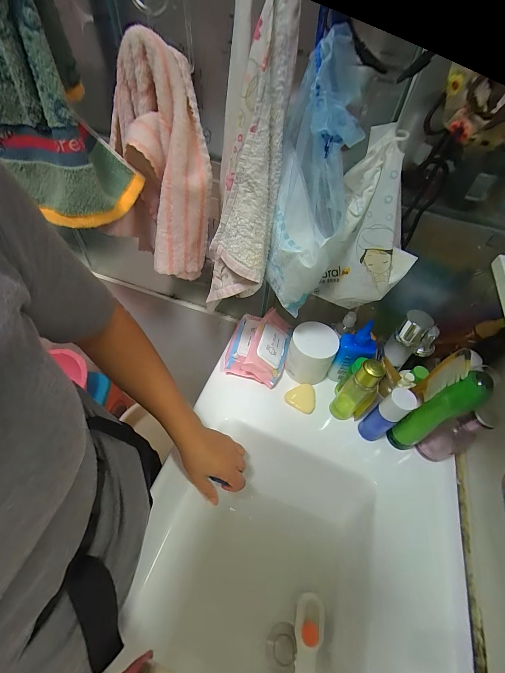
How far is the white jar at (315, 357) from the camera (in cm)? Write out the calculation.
Endpoints: (324, 324), (296, 382)
Real span ≈ 13.2 cm
Span in pixels = √((324 - 296)² + (382 - 324)²) = 64 px
Focal length ≈ 280 px
Distance = focal length × real span / span in pixels = 280 × 13.2 / 64 = 57.8 cm
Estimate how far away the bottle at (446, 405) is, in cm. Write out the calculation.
Endpoints: (391, 444), (492, 378)
Real span ≈ 19.2 cm
Span in pixels = √((492 - 391)² + (444 - 378)²) = 121 px
Distance = focal length × real span / span in pixels = 280 × 19.2 / 121 = 44.4 cm
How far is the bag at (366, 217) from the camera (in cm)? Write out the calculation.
Endpoints: (394, 123), (346, 309)
Real span ≈ 26.5 cm
Span in pixels = √((394 - 346)² + (309 - 123)²) = 192 px
Distance = focal length × real span / span in pixels = 280 × 26.5 / 192 = 38.6 cm
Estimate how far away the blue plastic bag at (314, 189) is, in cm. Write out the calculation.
Endpoints: (346, 23), (288, 312)
Real span ≈ 39.2 cm
Span in pixels = √((346 - 288)² + (312 - 23)²) = 295 px
Distance = focal length × real span / span in pixels = 280 × 39.2 / 295 = 37.2 cm
